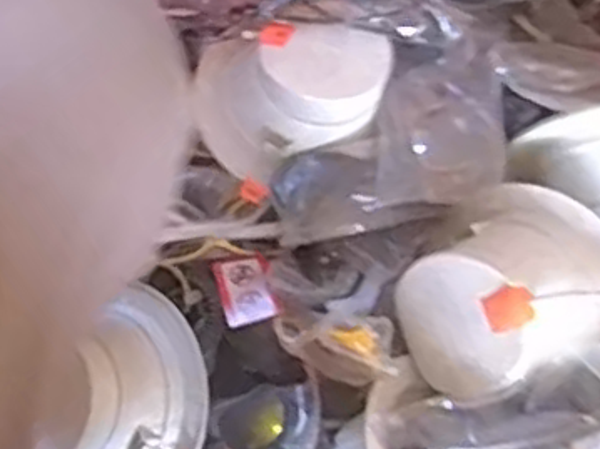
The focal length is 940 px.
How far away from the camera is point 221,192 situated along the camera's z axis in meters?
0.814

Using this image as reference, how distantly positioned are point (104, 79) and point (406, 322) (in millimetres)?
365

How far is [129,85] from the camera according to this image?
0.400m

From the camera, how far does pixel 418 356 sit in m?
0.690

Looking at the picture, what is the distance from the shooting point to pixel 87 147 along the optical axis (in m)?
0.386

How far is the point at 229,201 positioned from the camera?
815 millimetres

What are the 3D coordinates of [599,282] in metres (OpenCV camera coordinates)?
(0.178, 0.035, 0.656)

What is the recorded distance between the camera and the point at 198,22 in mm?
817

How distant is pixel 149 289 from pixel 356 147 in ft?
0.637

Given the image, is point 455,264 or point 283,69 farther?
point 283,69

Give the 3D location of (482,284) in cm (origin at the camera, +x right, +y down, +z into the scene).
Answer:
(11.1, 3.8, 65.8)

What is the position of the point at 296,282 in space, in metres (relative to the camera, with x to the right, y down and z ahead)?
(-0.007, 0.046, 0.768)

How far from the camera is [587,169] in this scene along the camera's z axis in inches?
27.56

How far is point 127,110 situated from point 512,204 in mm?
382

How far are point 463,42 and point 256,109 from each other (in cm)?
16.4

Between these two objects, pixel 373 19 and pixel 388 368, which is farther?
pixel 373 19

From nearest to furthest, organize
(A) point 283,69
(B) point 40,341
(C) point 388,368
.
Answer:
(B) point 40,341
(C) point 388,368
(A) point 283,69

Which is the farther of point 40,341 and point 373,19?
point 373,19

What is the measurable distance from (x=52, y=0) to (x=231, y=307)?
42.8cm

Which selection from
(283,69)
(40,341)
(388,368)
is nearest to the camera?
(40,341)

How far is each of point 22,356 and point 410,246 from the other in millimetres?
412

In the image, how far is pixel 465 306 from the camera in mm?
666

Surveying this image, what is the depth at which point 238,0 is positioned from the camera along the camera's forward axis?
791mm
